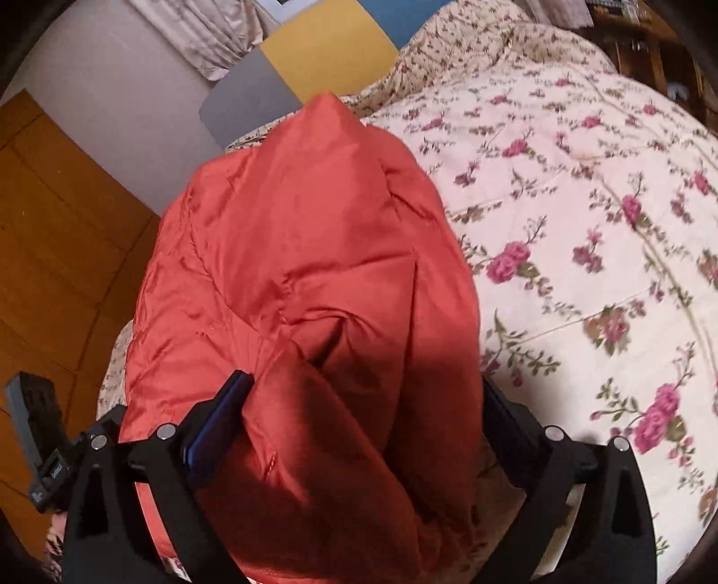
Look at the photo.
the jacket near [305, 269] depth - 5.0in
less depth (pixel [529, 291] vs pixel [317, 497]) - Pixel [317, 497]
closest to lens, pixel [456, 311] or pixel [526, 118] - Pixel [456, 311]
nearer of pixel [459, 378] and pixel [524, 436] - Pixel [524, 436]
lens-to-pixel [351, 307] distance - 4.4in
